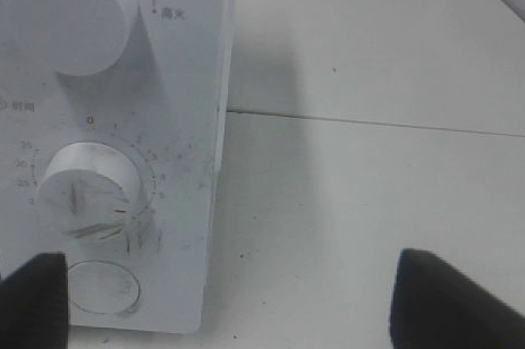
Which way is the timer knob, left or right of the gripper jaws?

left

gripper to the door button: go left or go right?

left

How far to go forward till I'm level with the timer knob? (in cm) Digits only.

9.0

